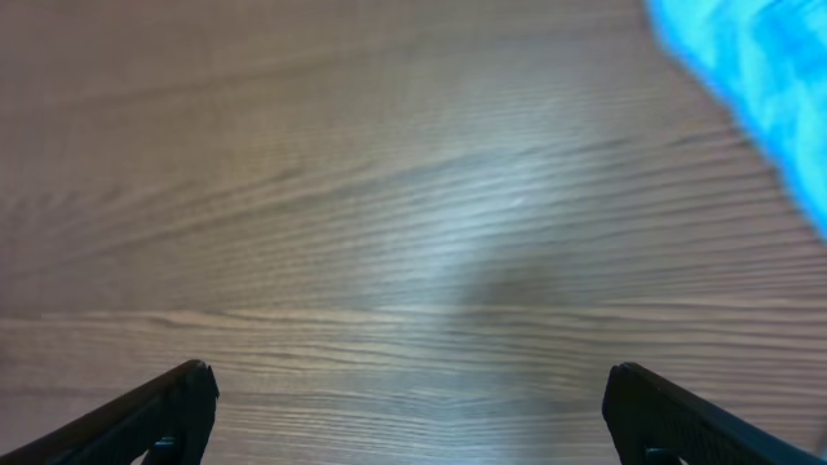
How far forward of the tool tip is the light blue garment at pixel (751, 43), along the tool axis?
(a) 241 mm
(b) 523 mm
(a)
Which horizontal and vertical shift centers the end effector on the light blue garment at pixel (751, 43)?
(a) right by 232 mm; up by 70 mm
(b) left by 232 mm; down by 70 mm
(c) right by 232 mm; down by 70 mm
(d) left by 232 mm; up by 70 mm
(a)
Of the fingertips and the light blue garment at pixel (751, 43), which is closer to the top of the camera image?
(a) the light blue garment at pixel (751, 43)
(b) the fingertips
(a)
